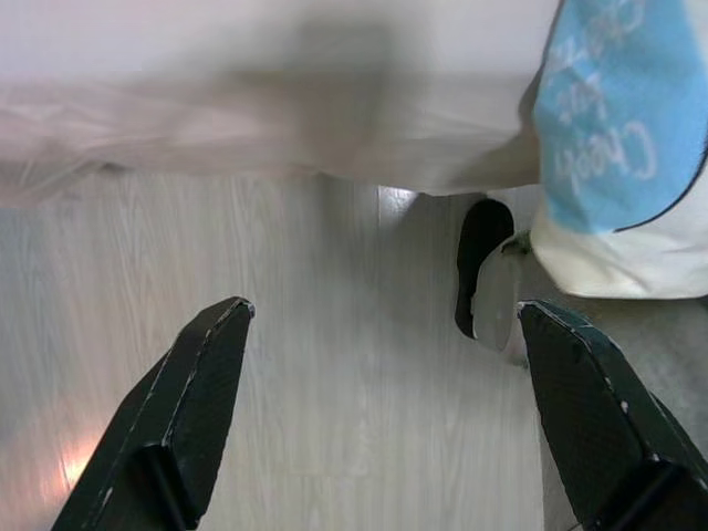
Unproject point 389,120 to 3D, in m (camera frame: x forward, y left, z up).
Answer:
(0.221, -0.015, 0.071)

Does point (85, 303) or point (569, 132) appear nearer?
point (569, 132)

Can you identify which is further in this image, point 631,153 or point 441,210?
point 441,210

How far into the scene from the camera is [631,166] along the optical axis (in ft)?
0.513

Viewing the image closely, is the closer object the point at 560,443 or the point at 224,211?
the point at 560,443

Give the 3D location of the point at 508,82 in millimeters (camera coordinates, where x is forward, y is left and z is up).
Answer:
(186, -62, 75)

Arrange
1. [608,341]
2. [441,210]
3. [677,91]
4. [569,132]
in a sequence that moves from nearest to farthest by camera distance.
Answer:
[608,341], [677,91], [569,132], [441,210]

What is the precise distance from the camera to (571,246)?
199 mm

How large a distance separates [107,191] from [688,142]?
0.725 metres

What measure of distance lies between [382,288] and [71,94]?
1.663ft

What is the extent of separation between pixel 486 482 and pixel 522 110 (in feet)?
2.296

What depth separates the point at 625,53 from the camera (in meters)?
0.147

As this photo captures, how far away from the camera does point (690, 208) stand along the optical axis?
0.147 metres

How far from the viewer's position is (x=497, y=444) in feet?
2.383

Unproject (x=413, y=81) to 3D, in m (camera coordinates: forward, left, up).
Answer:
(0.188, -0.023, 0.077)

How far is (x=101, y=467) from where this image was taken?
62 mm

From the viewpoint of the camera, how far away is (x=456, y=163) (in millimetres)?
275

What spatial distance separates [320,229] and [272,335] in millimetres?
193

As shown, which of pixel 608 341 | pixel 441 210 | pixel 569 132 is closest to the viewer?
pixel 608 341

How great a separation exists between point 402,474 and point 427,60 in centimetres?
71.8

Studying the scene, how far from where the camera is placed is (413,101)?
0.201 m

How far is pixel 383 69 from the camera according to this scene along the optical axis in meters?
0.182

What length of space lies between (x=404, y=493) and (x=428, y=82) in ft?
2.398
